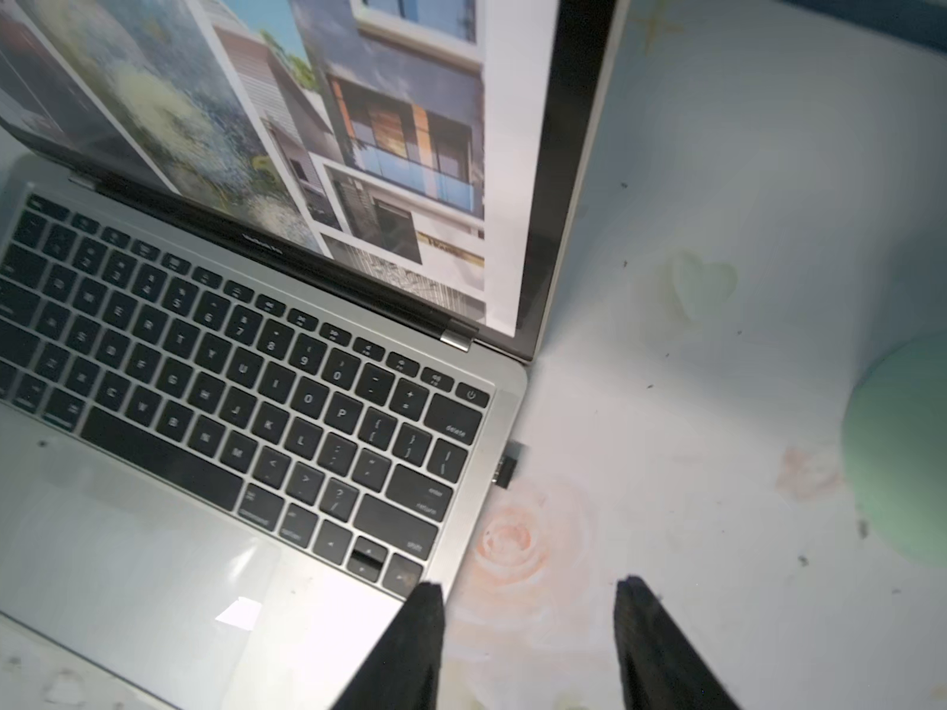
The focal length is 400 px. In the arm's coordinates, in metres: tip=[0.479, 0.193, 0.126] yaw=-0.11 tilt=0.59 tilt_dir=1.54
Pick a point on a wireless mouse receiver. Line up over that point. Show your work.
Wireless mouse receiver: at (511, 464)
Going straight down, the gripper lands at: (531, 503)
Offset right in the picture ≈ -0.010 m
Offset up in the picture ≈ 0.018 m
Picture right, in the arm's axes = (cos(yaw), sin(yaw)) = (cos(-0.11), sin(-0.11)) = (0.994, -0.110)
Picture up, in the arm's axes = (-sin(yaw), cos(yaw)) = (0.110, 0.994)
Move = offset right · picture right + offset up · picture up = -0.010 · (0.994, -0.110) + 0.018 · (0.110, 0.994) = (-0.008, 0.019) m
Target = tip + move = (0.479, 0.193) + (-0.008, 0.019) = (0.471, 0.212) m
Length of the move = √((-0.008)² + 0.019²) = 0.021 m
Lined up to begin with (within 0.02 m)? 0.021 ≥ 0.02, so no
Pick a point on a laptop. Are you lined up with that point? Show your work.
Laptop: at (130, 540)
Going straight down, the gripper lands at: (531, 503)
Offset right in the picture ≈ -0.207 m
Offset up in the picture ≈ -0.021 m
Picture right, in the arm's axes = (cos(yaw), sin(yaw)) = (cos(-0.11), sin(-0.11)) = (0.994, -0.110)
Picture up, in the arm's axes = (-sin(yaw), cos(yaw)) = (0.110, 0.994)
Move = offset right · picture right + offset up · picture up = -0.207 · (0.994, -0.110) + (-0.021) · (0.110, 0.994) = (-0.208, 0.002) m
Target = tip + move = (0.479, 0.193) + (-0.208, 0.002) = (0.271, 0.195) m
Length of the move = √((-0.208)² + 0.002²) = 0.208 m
Lined up (within 0.02 m)? 0.208 ≥ 0.02, so no
